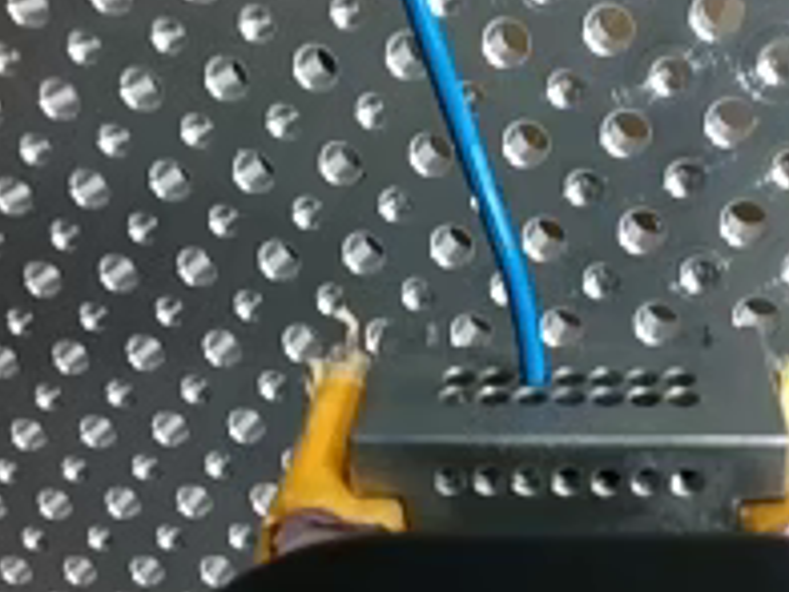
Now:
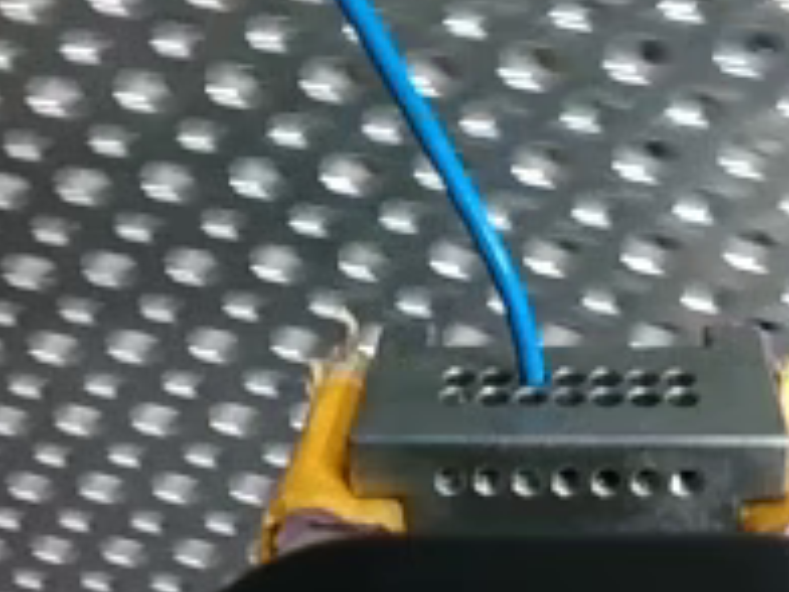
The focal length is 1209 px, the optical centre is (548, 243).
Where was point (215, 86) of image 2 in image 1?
[622, 233]
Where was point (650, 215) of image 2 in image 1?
out of view
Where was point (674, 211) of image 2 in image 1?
out of view
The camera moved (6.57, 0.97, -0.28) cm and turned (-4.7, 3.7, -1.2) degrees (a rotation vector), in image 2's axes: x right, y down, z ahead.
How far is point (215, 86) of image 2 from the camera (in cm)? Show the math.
Same point in image 1: (622, 233)
Lens distortion: small
Corrected for the turn = (622, 233) rotated by (4.7, -3.7, 1.2) degrees = (545, 134)
Parallax in x = 545 - 215 = 330 px
Pixels from centre = 545 - 548 = -3 px
Depth = (focal length * move right - pixels from centre * move ahead) / parallax = (1209 * 6.57 - (-3) * (-0.28)) / 330 = (7943.13 - 0.84) / 330 = 7942.29 / 330 = 24.1 cm
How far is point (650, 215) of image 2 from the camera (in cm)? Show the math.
Same point in image 1: out of view, so can't triangulate
Estimated depth ≈ 23.5 cm
